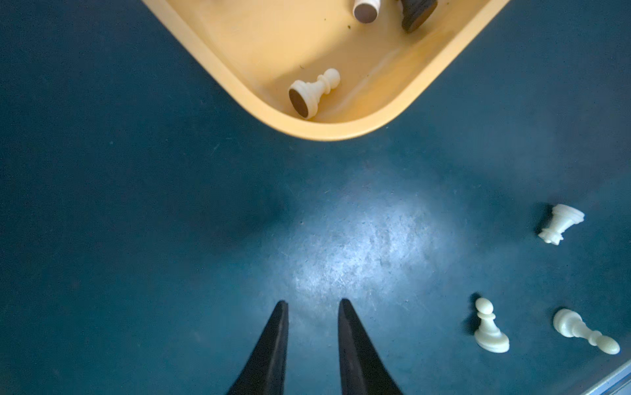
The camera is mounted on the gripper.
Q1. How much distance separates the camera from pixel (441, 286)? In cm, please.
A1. 17 cm.

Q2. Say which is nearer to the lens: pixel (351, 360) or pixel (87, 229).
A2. Pixel (351, 360).

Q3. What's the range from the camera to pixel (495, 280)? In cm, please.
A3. 18 cm.

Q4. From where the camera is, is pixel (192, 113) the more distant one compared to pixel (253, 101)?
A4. Yes.

